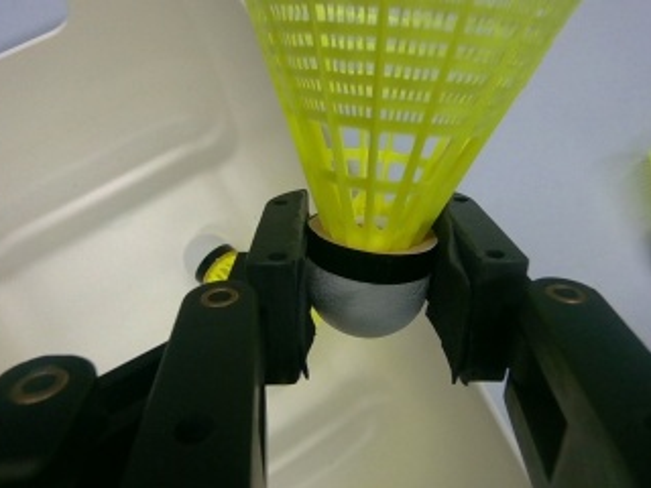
real distance the white bin located at x=57, y=184 to the spot at x=82, y=149 - 1.0 in
depth at the white bin located at x=57, y=184 - 10.1 in
the spot at x=190, y=27 / the spot at x=269, y=401 distance - 9.3 in
depth to the spot at x=82, y=149 - 10.2 in
the spot at x=206, y=98 depth (from camera) - 10.8 in
